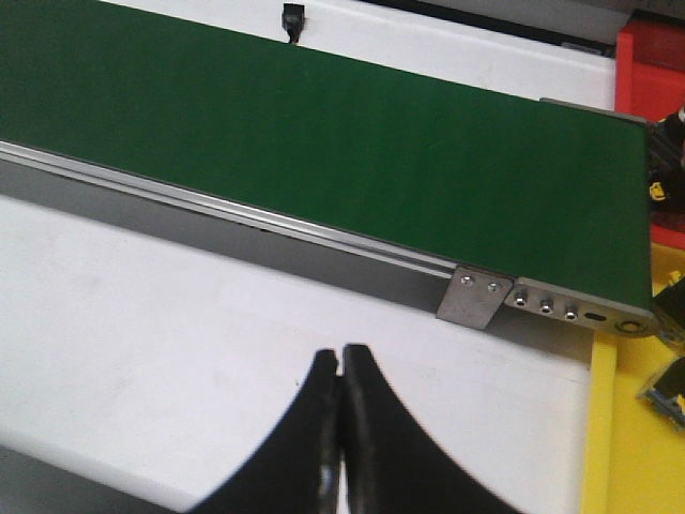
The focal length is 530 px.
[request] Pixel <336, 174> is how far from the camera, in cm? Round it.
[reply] Around 33 cm
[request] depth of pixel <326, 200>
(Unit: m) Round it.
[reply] Around 0.32 m
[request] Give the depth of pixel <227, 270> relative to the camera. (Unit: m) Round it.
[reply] Around 0.37 m
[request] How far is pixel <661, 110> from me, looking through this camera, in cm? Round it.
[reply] Around 47 cm
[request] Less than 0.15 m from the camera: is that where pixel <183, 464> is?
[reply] No
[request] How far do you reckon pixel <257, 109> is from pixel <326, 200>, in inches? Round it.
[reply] Around 4 in
